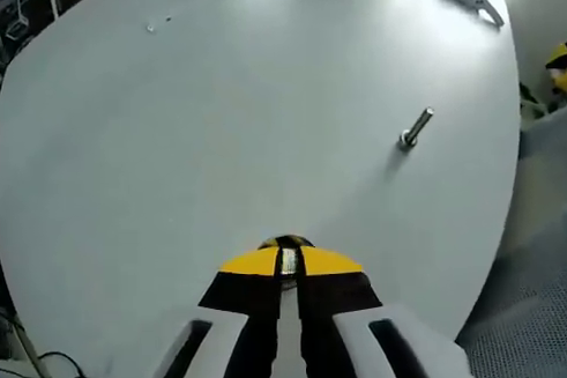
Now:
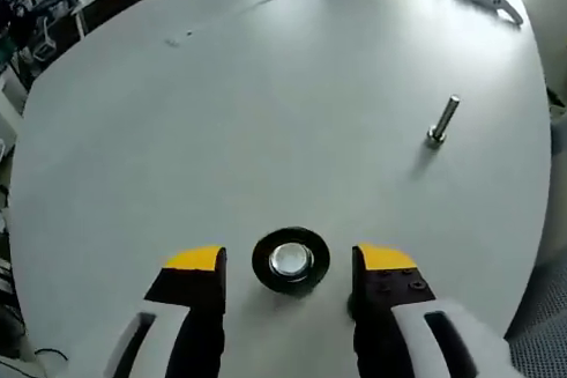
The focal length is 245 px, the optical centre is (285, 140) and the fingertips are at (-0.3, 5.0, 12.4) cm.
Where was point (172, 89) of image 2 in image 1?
[152, 79]
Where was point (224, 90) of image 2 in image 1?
[205, 83]
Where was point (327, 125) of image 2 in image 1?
[304, 123]
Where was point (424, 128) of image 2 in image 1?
[397, 131]
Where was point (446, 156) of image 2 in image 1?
[416, 159]
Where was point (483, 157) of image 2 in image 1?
[451, 161]
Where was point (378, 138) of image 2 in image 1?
[352, 138]
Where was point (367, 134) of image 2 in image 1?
[343, 134]
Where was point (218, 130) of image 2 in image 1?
[198, 124]
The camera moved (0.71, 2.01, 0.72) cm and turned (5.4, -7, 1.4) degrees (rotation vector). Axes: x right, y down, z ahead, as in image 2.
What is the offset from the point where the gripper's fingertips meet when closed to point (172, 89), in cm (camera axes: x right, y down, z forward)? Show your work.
Match in image 1: (152, 79)
Lens distortion: too large to triangulate
Depth ≈ 30.3 cm
Right of the camera ≈ -15.4 cm
Down from the camera ≈ -6.9 cm
From the fingertips = (right, down, depth) − fingertips = (-15.4, -6.9, 30.3) − (-0.3, 5.0, 12.4) = (-15.1, -11.9, 17.9) cm
If I closed now, would that point be between the fingertips? no
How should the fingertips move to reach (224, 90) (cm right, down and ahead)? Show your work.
Match in image 1: (205, 83)
Lens distortion: too large to triangulate
Depth ≈ 28.6 cm
Right of the camera ≈ -7.4 cm
Down from the camera ≈ -6.0 cm
From the fingertips = (right, down, depth) − fingertips = (-7.4, -6.0, 28.6) − (-0.3, 5.0, 12.4) = (-7.1, -11.0, 16.2) cm
If I closed now, would that point be between the fingertips? no
